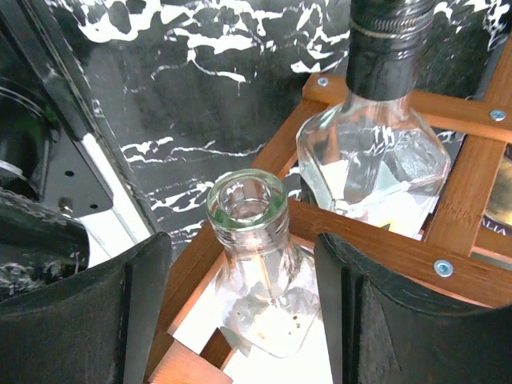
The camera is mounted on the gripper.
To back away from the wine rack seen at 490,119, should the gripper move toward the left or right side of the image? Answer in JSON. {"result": "left"}
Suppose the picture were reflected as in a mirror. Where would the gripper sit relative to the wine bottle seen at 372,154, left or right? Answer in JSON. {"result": "right"}
